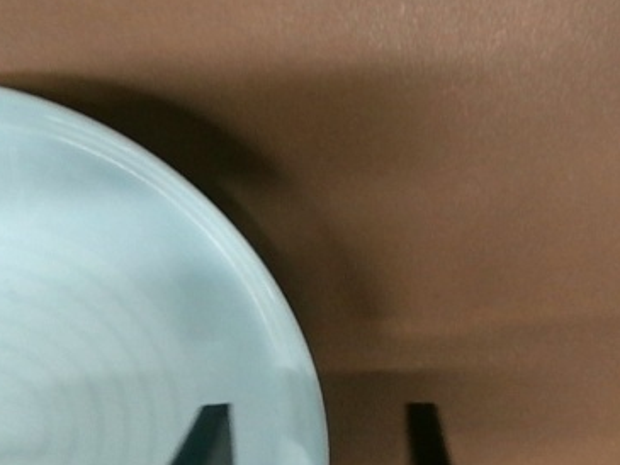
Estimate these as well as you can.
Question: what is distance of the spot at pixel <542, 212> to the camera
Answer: 16.1 centimeters

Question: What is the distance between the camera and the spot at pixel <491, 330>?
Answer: 17.0 centimeters

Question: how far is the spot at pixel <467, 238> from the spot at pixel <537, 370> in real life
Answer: 4.1 centimeters

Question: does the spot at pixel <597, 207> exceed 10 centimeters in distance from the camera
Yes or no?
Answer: yes

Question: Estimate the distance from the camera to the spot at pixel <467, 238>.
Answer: 16.4 centimeters

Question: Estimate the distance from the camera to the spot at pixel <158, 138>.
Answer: 16.5 centimeters

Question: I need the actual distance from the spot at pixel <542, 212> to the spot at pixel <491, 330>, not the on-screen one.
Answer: 3.3 centimeters

